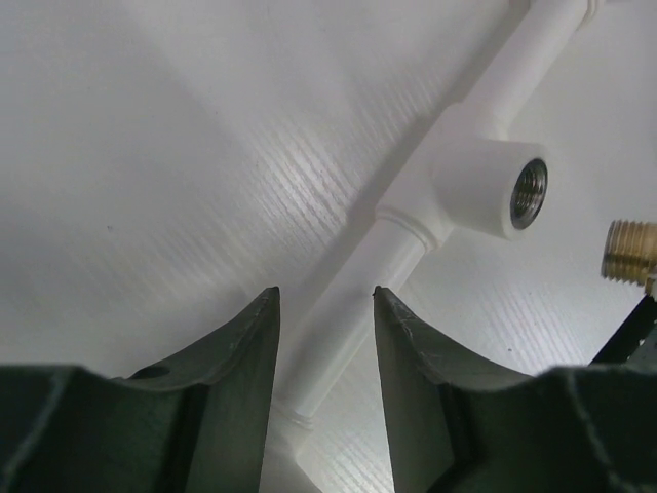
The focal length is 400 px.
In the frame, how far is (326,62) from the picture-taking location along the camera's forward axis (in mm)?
175

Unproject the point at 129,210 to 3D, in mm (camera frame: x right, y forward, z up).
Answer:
(-75, 148, 15)

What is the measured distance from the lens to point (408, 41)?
0.190 meters

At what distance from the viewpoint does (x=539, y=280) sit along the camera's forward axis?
0.765 feet

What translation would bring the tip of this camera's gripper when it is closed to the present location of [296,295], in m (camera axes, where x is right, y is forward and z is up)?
(-0.014, 0.026, -0.002)

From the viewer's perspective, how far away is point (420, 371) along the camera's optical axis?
0.256 feet

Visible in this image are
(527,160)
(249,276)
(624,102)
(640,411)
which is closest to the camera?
(640,411)

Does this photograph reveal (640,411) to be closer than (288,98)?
Yes

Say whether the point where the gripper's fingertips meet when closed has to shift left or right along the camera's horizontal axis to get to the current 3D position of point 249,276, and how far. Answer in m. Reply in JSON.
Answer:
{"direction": "left", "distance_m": 0.032}

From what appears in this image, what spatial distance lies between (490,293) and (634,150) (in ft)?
0.495

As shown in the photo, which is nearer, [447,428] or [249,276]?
[447,428]

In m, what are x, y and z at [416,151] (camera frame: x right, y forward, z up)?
(0.037, 0.178, 0.044)

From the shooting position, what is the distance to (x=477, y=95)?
0.183 m

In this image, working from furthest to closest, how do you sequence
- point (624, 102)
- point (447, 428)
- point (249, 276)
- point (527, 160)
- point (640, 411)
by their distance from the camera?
point (624, 102), point (249, 276), point (527, 160), point (447, 428), point (640, 411)

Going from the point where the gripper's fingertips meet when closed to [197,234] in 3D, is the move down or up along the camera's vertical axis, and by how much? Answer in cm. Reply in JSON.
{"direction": "up", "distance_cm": 2.4}

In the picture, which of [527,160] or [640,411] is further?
[527,160]

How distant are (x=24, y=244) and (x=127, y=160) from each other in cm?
4.5

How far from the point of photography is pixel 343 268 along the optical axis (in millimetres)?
167

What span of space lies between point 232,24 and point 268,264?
9.8cm

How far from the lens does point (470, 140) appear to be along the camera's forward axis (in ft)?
0.536

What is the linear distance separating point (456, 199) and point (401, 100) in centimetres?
6.4

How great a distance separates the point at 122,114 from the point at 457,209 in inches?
5.13

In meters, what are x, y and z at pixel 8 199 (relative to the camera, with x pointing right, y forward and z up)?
(-0.109, 0.134, 0.017)

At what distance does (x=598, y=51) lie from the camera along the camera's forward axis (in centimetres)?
24.4

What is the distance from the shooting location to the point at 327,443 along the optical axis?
0.185 meters

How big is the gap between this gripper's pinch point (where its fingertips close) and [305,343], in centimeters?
2.0
